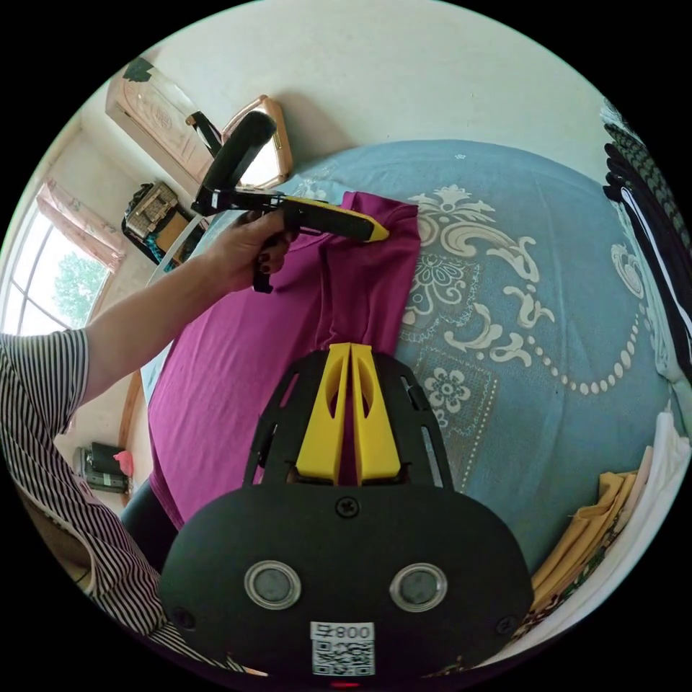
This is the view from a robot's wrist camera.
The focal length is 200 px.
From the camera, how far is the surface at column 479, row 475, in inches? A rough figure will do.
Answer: about 5 in
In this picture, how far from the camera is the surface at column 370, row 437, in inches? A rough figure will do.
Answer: about 3 in
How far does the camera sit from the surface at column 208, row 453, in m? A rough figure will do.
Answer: about 0.24 m
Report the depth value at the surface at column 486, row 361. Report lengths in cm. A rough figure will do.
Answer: about 15 cm
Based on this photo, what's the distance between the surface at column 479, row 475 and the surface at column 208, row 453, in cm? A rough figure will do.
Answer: about 34 cm
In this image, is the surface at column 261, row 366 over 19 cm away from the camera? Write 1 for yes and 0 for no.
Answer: 1
